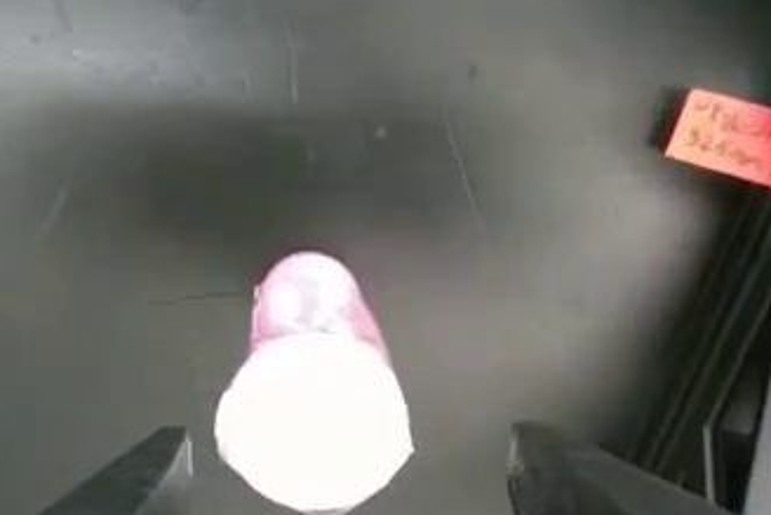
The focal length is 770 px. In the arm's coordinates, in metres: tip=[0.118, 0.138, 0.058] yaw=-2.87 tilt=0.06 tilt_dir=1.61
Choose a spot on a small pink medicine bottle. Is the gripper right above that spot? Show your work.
Small pink medicine bottle: pixel (313, 386)
Spot straight below the gripper: (367, 461)
Error right in the picture ~ -0.008 m
Error up in the picture ~ 0.016 m
Picture right, in the arm's axes = (cos(yaw), sin(yaw)) = (cos(-2.87), sin(-2.87)) = (-0.963, -0.268)
Picture up, in the arm's axes = (-sin(yaw), cos(yaw)) = (0.268, -0.963)
Move = error right * picture right + error up * picture up = -0.008 * (-0.963, -0.268) + 0.016 * (0.268, -0.963) = (0.012, -0.013) m
New position = tip + move = (0.118, 0.138) + (0.012, -0.013) = (0.130, 0.125) m
Distance to move = sqrt(0.012**2 + (-0.013)**2) = 0.018 m
Lined up (within 0.02 m)? 0.018 < 0.02, so yes
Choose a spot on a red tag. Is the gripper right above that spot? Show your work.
Red tag: pixel (748, 144)
Spot straight below the gripper: (367, 461)
Error right in the picture ~ 0.074 m
Error up in the picture ~ 0.035 m
Picture right, in the arm's axes = (cos(yaw), sin(yaw)) = (cos(-2.87), sin(-2.87)) = (-0.963, -0.268)
Picture up, in the arm's axes = (-sin(yaw), cos(yaw)) = (0.268, -0.963)
Move = error right * picture right + error up * picture up = 0.074 * (-0.963, -0.268) + 0.035 * (0.268, -0.963) = (-0.062, -0.054) m
New position = tip + move = (0.118, 0.138) + (-0.062, -0.054) = (0.056, 0.084) m
Distance to move = sqrt((-0.062)**2 + (-0.054)**2) = 0.082 m
Lined up (within 0.02 m)? 0.082 >= 0.02, so no
